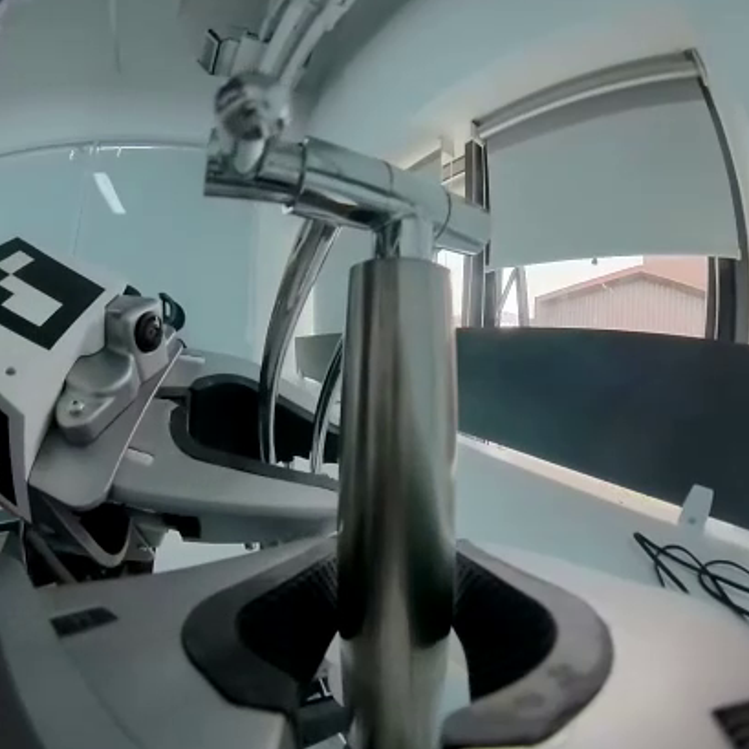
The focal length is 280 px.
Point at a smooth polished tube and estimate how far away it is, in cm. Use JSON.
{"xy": [396, 513], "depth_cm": 6.3}
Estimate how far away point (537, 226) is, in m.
0.673
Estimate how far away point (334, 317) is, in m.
1.597
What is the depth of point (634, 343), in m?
0.331
